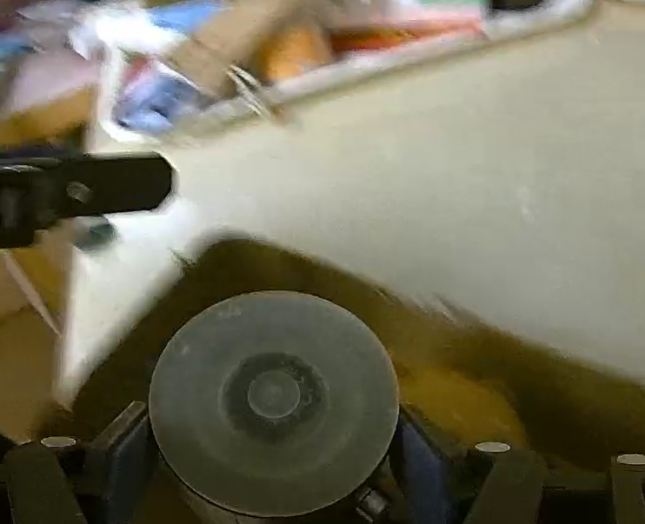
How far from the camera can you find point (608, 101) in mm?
420

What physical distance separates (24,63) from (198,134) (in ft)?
1.906

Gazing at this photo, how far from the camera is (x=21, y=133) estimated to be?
826mm

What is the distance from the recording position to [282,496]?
117 millimetres

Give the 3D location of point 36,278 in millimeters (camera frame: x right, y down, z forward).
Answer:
(-373, 22, 793)

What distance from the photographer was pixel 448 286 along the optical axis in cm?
35.0

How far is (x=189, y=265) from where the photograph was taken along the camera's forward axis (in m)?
0.290

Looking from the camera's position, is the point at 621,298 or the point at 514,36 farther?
the point at 514,36

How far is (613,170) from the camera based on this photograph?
0.376 metres

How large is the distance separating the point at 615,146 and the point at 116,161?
0.330 metres

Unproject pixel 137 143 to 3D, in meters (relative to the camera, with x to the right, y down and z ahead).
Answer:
(-0.149, -0.096, 0.508)

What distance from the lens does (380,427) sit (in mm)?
124

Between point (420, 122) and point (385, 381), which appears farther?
point (420, 122)

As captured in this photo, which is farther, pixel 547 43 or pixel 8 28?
pixel 8 28

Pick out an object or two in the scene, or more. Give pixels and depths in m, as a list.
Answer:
- counter (502, 214): 0.375 m
- brown mat (589, 396): 0.219 m

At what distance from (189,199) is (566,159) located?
0.256m

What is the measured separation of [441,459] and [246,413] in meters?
0.043

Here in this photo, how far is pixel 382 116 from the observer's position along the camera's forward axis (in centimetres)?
46.1
